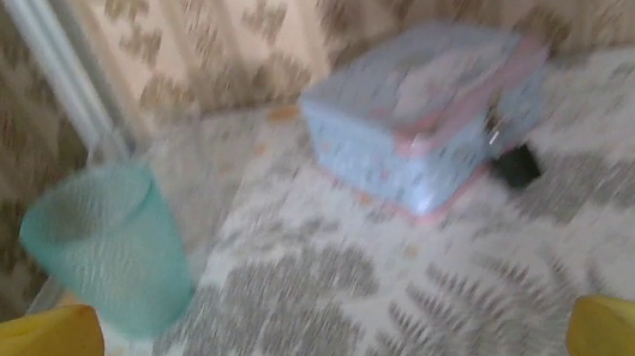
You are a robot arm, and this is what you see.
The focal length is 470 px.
If air were blown at the padlock from the outside inward toward the photo's middle, which way would the padlock be pushed, left or right?

Left.

A person facing toward the camera: which side of the cup is the padlock on for them, left or right?

Left.

If this picture were rotated 90 degrees counterclockwise, which of the padlock or the cup would be further left?

The padlock.

If the cup were shoved to the right across the picture, would it head toward the edge or the middle?

The middle.

